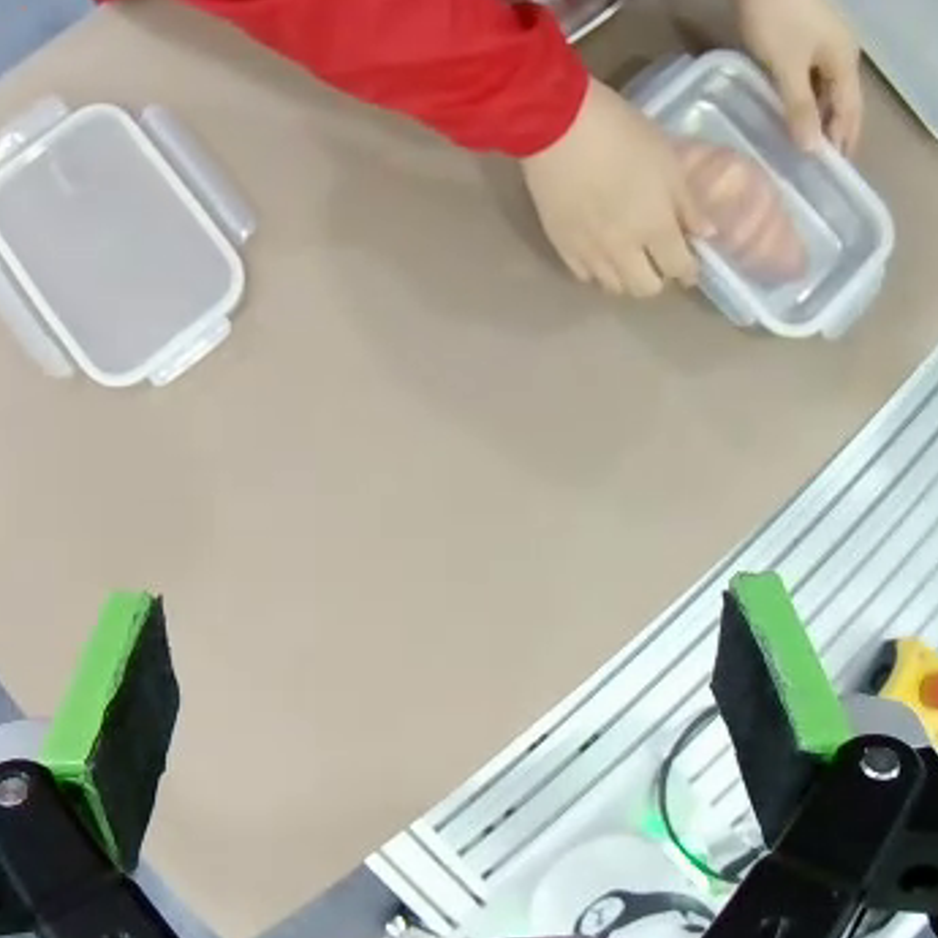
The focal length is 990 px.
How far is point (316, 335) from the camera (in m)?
0.653
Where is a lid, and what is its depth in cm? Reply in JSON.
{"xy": [104, 237], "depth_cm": 64.8}
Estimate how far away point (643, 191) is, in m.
0.583
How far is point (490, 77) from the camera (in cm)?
52.3
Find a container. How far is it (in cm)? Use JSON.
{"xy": [713, 96], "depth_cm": 69.4}
